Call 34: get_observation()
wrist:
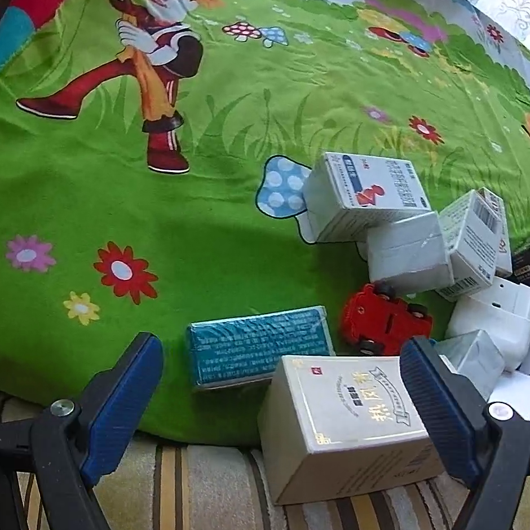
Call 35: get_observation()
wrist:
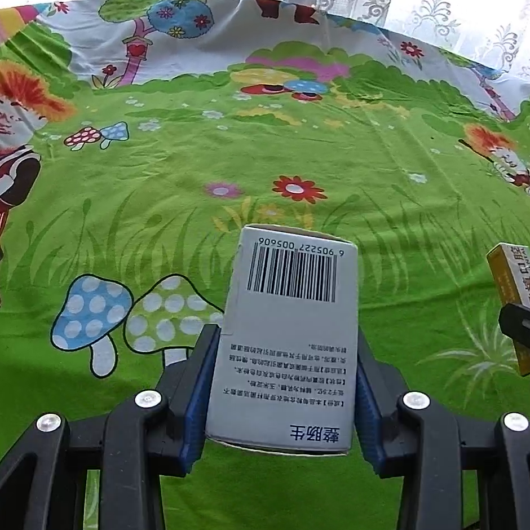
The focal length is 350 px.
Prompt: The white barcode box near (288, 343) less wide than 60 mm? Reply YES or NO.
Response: YES

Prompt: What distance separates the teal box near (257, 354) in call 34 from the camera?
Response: 151 mm

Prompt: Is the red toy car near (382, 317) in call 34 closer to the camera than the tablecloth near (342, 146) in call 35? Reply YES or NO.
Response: YES

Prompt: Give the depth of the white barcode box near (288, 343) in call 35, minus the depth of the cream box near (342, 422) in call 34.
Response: -22 mm

